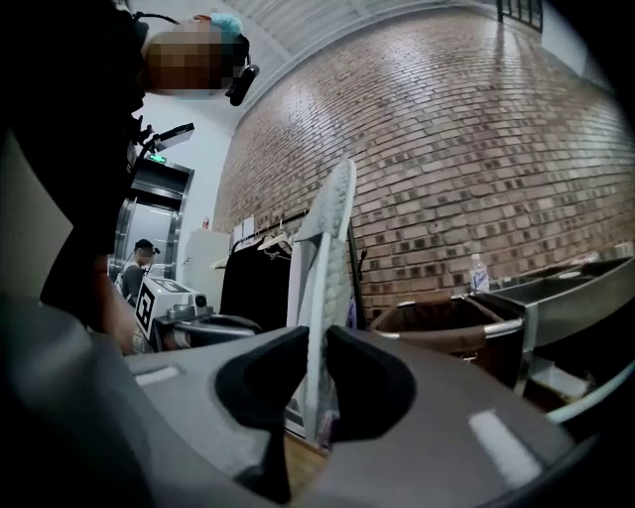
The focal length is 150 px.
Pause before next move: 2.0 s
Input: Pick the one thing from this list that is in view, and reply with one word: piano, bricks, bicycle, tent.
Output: Bricks
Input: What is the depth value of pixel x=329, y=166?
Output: approximately 94.8cm
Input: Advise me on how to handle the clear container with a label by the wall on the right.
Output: Hold the bottle gently around its middle and keep it upright so that it doesn't get crushed or spill.
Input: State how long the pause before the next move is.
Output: The pause before the next move is 2.0 s.
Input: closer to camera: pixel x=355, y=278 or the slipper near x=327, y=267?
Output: the slipper near x=327, y=267
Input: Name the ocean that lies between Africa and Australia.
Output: The Indian Ocean lies between Africa and Australia.
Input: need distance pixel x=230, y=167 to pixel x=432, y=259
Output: approximately 303.9cm
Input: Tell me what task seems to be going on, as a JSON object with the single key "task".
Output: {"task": "holding a flat white textured item between the gripper's jaws"}
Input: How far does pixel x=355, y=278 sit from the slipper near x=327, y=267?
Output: approximately 44.1cm
